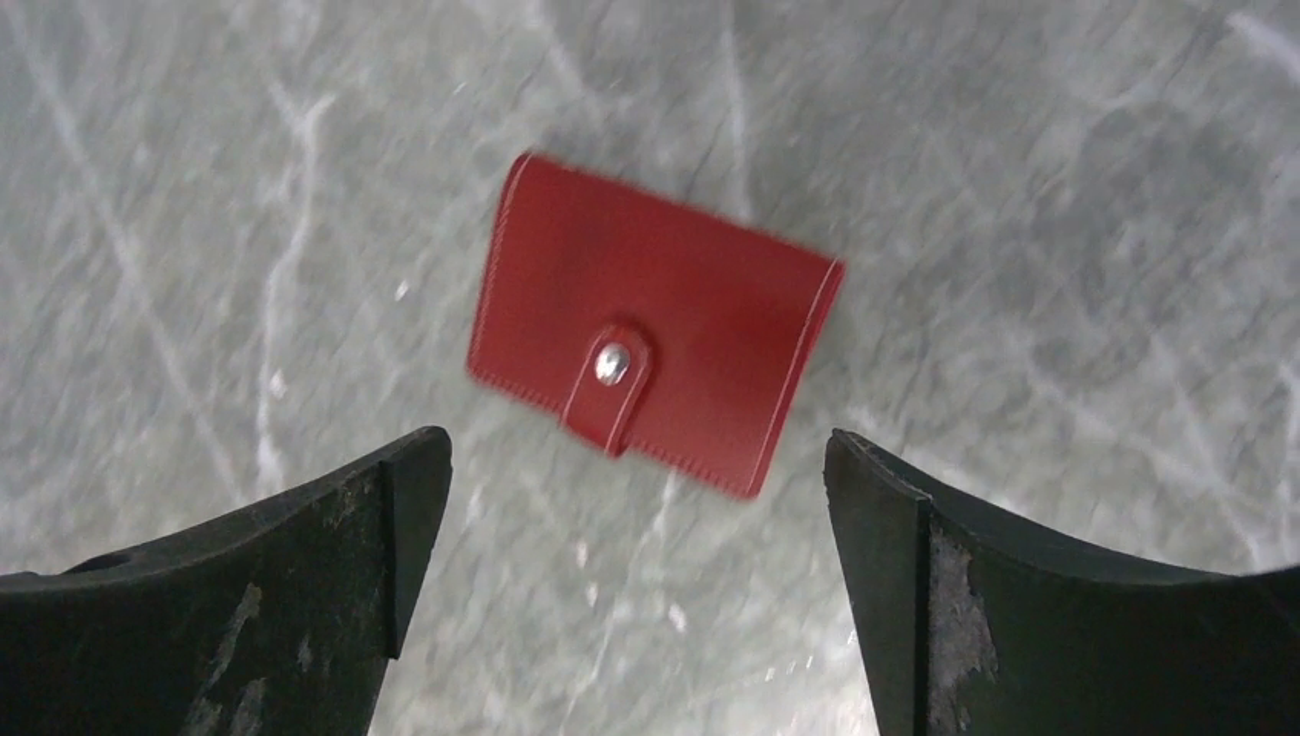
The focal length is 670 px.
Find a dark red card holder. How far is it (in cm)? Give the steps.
Pixel: (652, 315)
Endpoints: (596, 446), (682, 205)
Size in pixels = √((682 - 596)² + (446 - 205)²) = 256 px
True size ≈ 7.6 cm
Depth = focal length × true size / size in pixels = 670 × 7.6 / 256 = 19.9 cm
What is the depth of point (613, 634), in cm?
23.1
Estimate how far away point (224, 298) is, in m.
0.278
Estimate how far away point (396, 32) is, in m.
0.237
